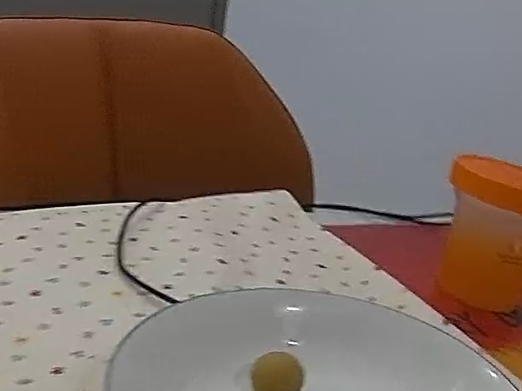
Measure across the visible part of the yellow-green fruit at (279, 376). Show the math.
Real span ≈ 2.7 cm
Edges: (251, 376), (304, 376)
Apparent span = 304 - 251 = 53 px
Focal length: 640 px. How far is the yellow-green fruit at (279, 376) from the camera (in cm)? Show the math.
Distance = focal length * real span / apparent span = 640 * 2.7 / 53 = 32.6 cm
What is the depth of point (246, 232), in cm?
53.7
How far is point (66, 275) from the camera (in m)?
0.427
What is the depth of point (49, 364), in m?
0.334
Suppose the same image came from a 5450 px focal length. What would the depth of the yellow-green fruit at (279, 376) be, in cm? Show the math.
Distance = focal length * real span / apparent span = 5450 * 2.7 / 53 = 277.6 cm
